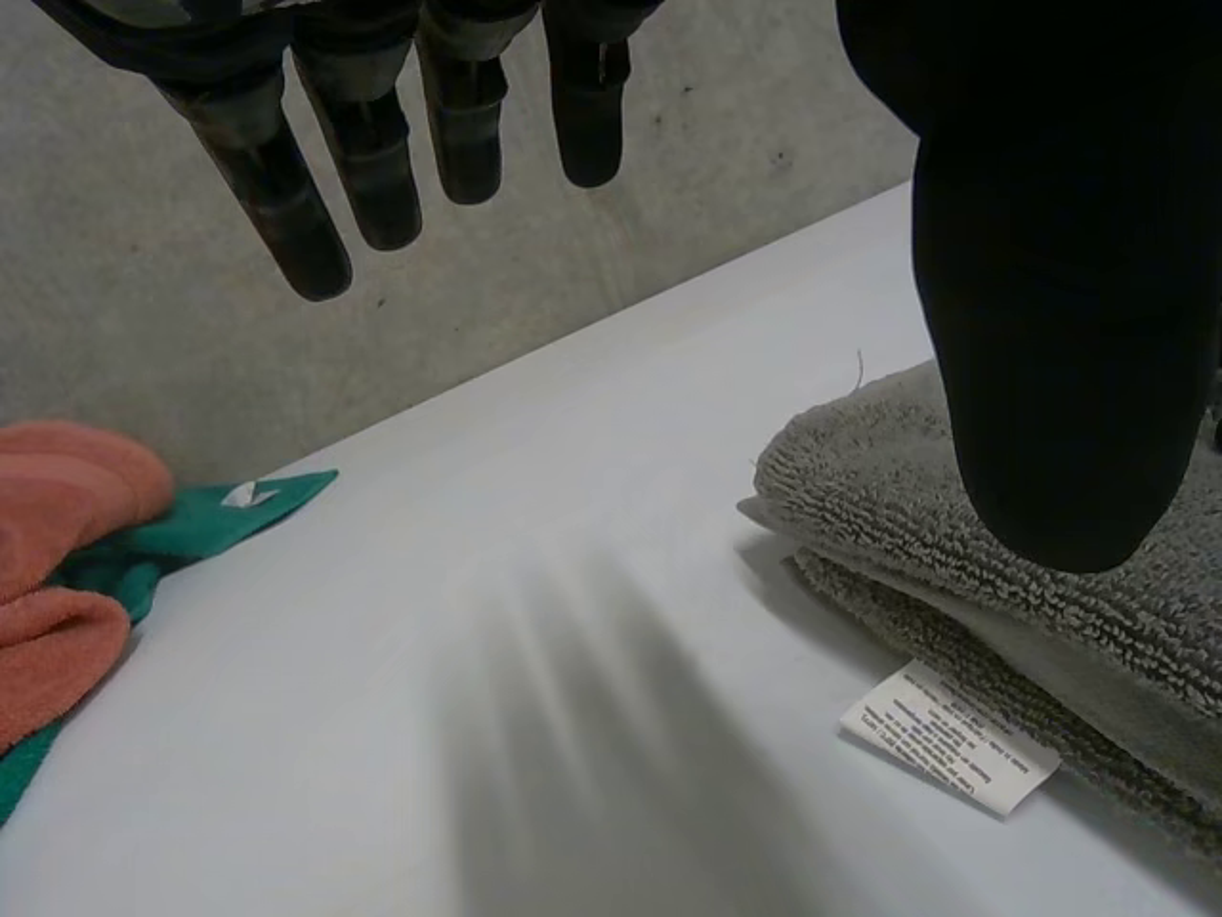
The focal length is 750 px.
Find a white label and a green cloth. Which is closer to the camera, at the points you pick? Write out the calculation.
White label: at (919, 717), depth: about 20.3 cm
Green cloth: at (121, 568), depth: about 50.1 cm
Depths: 20.3 < 50.1
Answer: white label
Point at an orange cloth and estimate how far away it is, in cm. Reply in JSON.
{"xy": [79, 482], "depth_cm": 47.2}
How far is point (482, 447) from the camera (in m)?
0.54
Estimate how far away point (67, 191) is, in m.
0.59
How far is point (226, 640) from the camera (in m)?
0.40
